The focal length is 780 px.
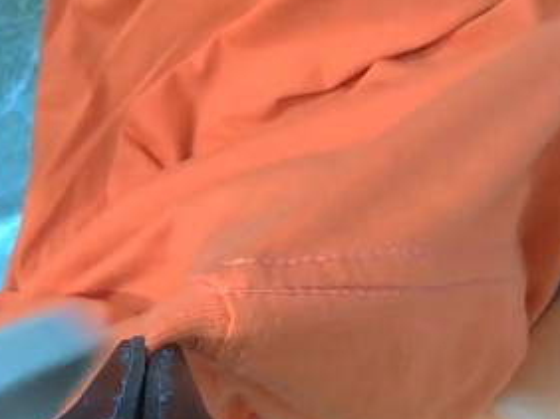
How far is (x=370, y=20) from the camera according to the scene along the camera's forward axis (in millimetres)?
389

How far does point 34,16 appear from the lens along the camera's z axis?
1.557 feet

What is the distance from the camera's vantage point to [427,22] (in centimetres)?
38.2

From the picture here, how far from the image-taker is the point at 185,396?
0.360 feet

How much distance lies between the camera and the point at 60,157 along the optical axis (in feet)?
1.367

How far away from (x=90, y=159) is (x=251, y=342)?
301 mm

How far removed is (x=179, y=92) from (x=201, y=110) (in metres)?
0.015

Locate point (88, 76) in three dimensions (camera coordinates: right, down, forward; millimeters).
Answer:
(-105, -72, 421)

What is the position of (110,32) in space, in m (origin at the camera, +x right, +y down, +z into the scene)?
(-0.092, -0.096, 0.422)

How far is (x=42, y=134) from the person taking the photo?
423mm

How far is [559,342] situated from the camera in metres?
0.320

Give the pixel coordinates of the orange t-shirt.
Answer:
(360, 92)

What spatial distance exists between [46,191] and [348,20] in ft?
0.589

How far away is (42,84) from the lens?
1.389ft
